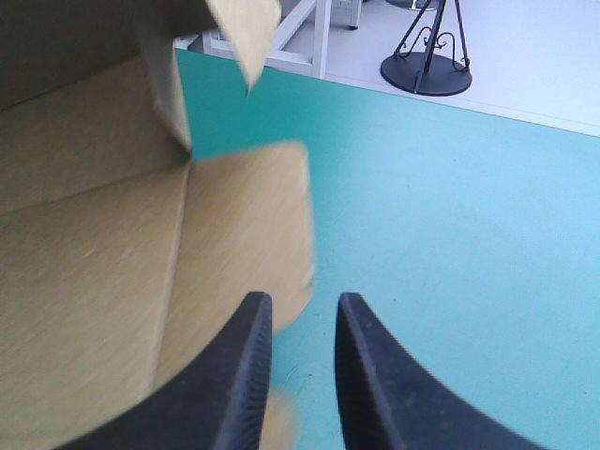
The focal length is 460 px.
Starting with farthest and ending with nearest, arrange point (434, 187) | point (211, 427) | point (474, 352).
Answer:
point (434, 187), point (474, 352), point (211, 427)

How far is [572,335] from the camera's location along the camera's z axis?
16.10 inches

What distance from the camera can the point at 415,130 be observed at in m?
0.647

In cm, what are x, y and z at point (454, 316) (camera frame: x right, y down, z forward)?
(13.9, 10.1, 41.6)

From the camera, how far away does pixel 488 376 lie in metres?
0.374

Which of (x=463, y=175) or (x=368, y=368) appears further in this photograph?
(x=463, y=175)

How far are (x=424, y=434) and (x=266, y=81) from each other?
712mm

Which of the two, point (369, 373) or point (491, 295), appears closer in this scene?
point (369, 373)

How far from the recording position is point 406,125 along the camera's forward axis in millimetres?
656

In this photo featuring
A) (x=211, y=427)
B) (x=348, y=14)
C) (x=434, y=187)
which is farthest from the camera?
(x=348, y=14)

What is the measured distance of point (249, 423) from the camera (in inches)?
3.28

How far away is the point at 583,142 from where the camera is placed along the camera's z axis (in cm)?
64.3

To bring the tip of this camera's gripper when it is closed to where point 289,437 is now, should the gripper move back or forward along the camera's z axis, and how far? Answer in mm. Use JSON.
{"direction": "forward", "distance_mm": 210}

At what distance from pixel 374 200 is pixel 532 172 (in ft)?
0.708

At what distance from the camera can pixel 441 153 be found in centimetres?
60.7

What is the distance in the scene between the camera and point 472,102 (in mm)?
2244

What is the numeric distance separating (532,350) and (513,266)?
9.5 centimetres

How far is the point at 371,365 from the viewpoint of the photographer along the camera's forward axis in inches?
3.32

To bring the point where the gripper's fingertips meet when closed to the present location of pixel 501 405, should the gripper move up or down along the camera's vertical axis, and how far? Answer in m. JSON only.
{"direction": "down", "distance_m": 0.122}

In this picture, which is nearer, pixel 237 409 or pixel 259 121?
pixel 237 409

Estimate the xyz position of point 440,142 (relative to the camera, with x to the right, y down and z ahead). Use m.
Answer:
(0.190, -0.081, 0.625)

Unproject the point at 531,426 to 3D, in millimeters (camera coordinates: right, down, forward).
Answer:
(172, 165, 346)

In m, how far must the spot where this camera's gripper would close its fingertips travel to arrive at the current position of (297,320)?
0.292

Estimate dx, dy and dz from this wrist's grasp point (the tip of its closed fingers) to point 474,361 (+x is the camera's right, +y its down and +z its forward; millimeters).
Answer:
(143, 98, 262)

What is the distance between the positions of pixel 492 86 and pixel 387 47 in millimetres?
688

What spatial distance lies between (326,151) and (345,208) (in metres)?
0.110

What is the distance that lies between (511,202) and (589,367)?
20.7 cm
